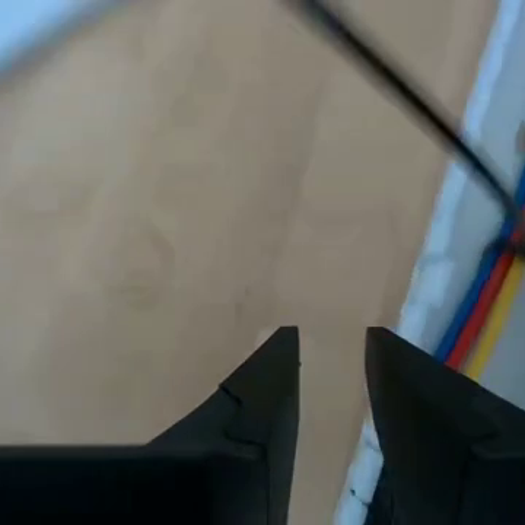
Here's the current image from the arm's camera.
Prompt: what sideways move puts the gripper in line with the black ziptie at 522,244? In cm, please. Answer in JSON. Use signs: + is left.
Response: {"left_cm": -7.1}

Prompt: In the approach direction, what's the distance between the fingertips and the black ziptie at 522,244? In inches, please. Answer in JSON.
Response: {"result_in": 2.6}

